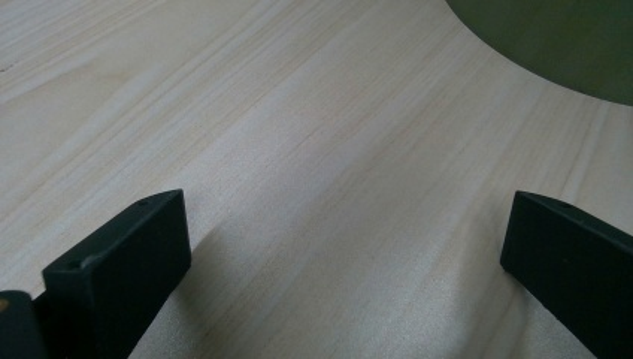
Which is farther away in this picture, the spot at pixel (84, 207) or the spot at pixel (484, 54)? -> The spot at pixel (484, 54).
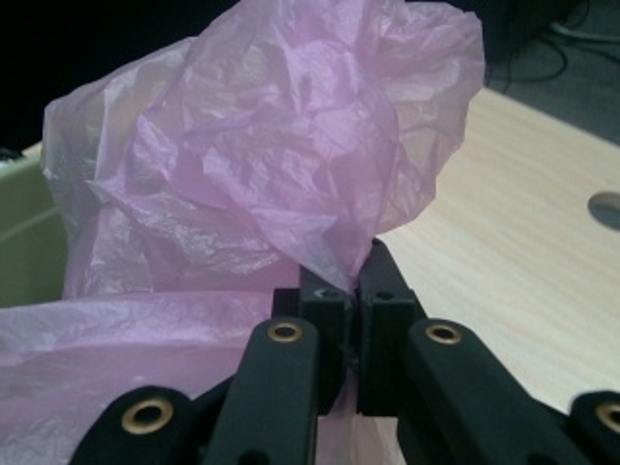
Which is farther away in this picture, the spot at pixel (299, 210) or the spot at pixel (464, 144)? -> The spot at pixel (464, 144).
